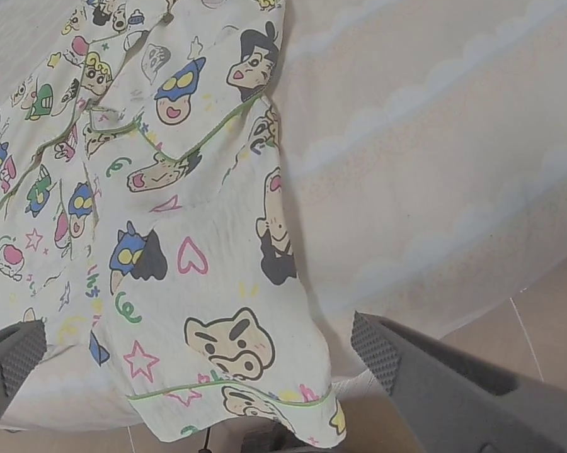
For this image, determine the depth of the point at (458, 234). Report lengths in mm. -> 167mm
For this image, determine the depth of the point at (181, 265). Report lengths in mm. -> 188mm
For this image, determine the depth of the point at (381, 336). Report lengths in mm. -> 93mm
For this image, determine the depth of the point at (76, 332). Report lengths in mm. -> 214mm
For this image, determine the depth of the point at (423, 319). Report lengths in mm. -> 183mm
